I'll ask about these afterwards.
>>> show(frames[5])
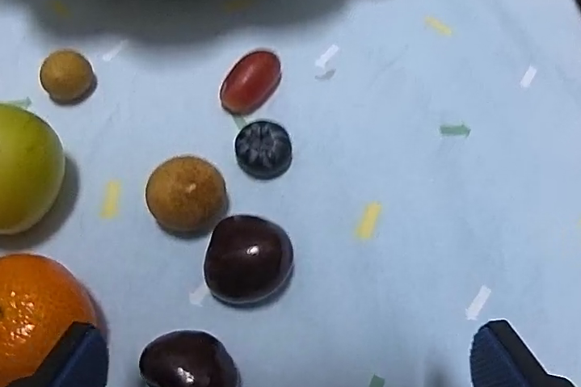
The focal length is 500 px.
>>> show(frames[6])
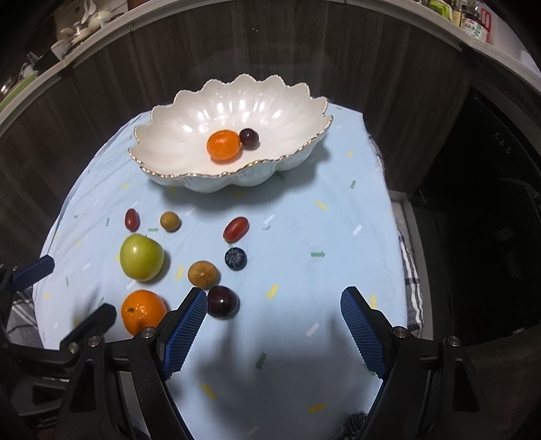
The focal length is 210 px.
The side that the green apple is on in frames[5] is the left.
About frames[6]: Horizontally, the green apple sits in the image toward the left.
